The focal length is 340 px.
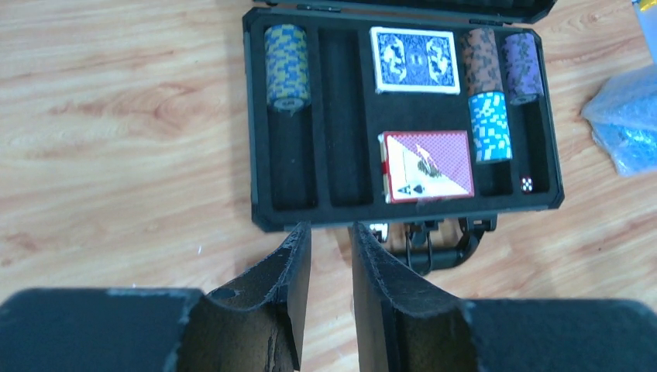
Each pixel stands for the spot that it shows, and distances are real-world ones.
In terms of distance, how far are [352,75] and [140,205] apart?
0.243 meters

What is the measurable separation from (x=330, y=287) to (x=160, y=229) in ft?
0.573

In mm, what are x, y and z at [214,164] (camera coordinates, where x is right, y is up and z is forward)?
(-119, 24, 333)

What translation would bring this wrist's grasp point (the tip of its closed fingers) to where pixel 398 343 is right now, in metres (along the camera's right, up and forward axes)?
(0.012, -0.008, -0.095)

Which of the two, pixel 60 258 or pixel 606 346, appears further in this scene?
pixel 60 258

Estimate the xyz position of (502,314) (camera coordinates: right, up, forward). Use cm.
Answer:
(1.7, -1.3, 3.3)

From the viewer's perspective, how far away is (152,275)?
30.9 centimetres

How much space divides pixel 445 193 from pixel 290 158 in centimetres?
15.2

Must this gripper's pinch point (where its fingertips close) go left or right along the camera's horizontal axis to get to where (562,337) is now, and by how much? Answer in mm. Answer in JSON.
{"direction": "right", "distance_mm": 23}

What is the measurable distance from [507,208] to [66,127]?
0.434m

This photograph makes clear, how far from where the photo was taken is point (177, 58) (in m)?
0.337

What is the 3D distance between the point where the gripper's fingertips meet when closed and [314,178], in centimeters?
16.0

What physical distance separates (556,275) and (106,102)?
21.14 inches

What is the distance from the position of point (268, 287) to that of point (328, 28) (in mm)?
305

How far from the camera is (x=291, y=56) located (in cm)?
29.3

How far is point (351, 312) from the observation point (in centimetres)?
34.7

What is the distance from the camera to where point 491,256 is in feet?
1.291

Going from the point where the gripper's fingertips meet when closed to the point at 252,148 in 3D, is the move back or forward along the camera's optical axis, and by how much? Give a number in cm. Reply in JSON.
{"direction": "forward", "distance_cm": 14.5}

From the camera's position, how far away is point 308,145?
31.9 cm

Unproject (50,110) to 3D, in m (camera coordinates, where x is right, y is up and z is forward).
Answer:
(-0.261, 0.073, 0.305)

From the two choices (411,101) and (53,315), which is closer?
(53,315)

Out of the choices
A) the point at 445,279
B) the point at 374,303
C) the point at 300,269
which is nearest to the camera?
the point at 374,303

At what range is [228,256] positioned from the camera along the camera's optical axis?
32.6 cm

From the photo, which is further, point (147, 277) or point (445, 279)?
point (445, 279)

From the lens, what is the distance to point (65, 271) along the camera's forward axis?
0.293 meters

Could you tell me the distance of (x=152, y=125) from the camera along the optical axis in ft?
1.062

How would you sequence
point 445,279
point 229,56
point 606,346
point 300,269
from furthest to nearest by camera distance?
point 445,279 → point 229,56 → point 300,269 → point 606,346
